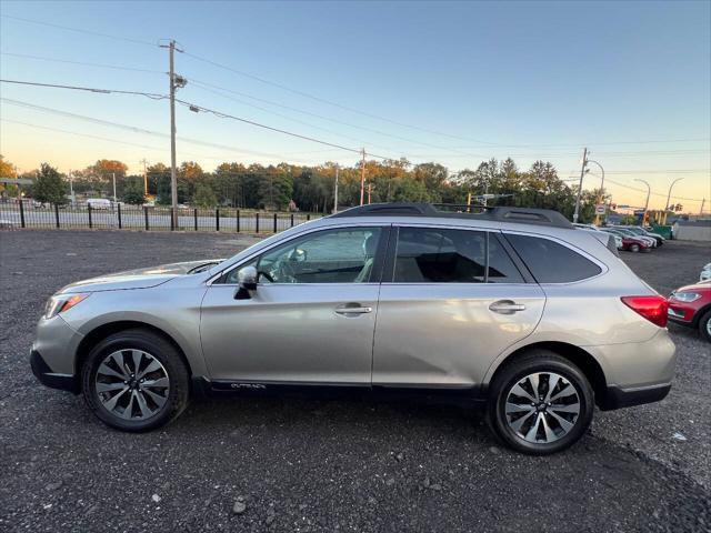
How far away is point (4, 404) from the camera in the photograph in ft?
10.5

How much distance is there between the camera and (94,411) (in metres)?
2.90

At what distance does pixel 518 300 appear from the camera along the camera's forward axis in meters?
2.68

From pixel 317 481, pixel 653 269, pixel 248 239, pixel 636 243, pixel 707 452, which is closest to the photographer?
pixel 317 481

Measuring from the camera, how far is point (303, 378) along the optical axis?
279 cm

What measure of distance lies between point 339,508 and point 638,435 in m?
2.54

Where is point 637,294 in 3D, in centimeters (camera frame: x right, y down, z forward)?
(199, 20, 274)

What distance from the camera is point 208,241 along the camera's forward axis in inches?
729

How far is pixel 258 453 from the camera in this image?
2.71m

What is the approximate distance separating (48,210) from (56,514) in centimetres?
2988

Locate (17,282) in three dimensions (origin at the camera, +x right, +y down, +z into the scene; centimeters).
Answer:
(-661, 31, 758)

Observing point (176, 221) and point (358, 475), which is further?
point (176, 221)

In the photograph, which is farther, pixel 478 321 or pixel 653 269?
pixel 653 269

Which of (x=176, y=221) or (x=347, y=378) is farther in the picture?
(x=176, y=221)

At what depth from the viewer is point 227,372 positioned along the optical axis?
2830 millimetres

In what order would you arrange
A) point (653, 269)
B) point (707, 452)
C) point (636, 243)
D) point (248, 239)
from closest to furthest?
point (707, 452)
point (653, 269)
point (248, 239)
point (636, 243)

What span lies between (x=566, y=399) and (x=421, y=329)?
1167mm

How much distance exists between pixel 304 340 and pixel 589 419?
209 centimetres

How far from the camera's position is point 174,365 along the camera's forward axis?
2.81m

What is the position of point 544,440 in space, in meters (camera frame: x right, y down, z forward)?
(1.38, 1.26, 2.82)

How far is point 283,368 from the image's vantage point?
110 inches

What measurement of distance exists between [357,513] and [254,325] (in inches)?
52.3

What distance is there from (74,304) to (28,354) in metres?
2.10
